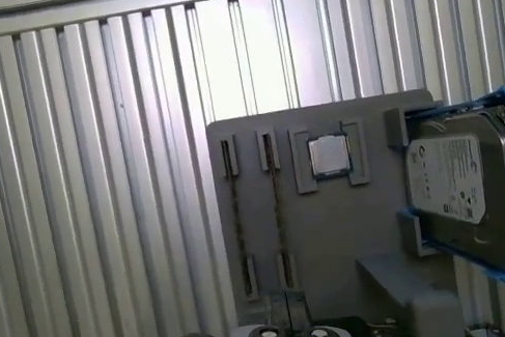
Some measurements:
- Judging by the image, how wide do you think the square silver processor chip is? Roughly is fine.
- Around 34 mm across.
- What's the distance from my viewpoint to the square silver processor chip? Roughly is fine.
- Somewhere near 356 mm.
